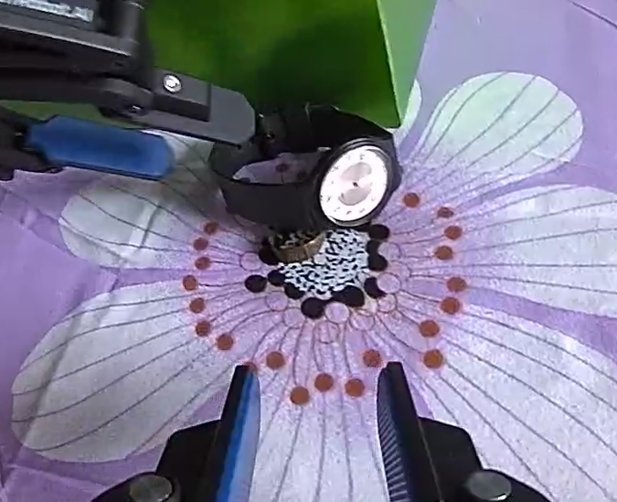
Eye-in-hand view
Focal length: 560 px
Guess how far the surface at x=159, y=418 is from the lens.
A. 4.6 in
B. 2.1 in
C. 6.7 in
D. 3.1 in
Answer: C. 6.7 in
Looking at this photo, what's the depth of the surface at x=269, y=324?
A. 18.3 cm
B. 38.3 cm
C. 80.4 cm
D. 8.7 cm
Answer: A. 18.3 cm
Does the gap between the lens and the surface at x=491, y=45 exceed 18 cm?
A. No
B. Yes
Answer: B. Yes
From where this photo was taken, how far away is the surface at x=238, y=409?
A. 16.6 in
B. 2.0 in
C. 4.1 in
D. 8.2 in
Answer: C. 4.1 in
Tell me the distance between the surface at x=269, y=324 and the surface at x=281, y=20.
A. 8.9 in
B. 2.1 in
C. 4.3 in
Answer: C. 4.3 in
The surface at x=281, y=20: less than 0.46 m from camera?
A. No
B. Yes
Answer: B. Yes
